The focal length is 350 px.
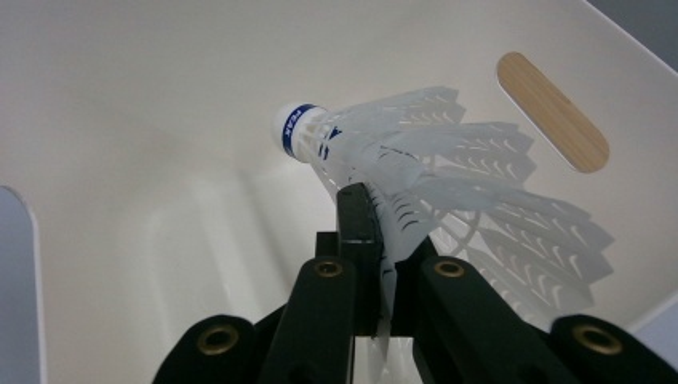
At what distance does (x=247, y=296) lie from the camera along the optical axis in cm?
21.5

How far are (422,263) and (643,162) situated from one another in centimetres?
14.9

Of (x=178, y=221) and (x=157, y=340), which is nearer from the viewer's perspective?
(x=157, y=340)

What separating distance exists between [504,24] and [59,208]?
0.818ft

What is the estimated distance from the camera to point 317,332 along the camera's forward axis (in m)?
0.054

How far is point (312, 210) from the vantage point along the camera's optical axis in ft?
0.819

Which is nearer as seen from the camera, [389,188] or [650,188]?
[389,188]

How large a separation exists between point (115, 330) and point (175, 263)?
2.11 inches

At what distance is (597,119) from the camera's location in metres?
0.169

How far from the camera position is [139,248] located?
0.217 meters

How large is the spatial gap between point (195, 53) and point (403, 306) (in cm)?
15.7

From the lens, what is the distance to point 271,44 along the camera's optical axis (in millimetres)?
185

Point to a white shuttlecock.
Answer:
[414,160]

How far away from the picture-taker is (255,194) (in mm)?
249

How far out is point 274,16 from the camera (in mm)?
173

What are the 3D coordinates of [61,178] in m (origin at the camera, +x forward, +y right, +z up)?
(0.162, -0.130, 0.006)

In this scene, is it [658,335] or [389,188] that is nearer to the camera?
[389,188]

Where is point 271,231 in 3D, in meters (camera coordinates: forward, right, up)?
(0.238, -0.046, -0.027)
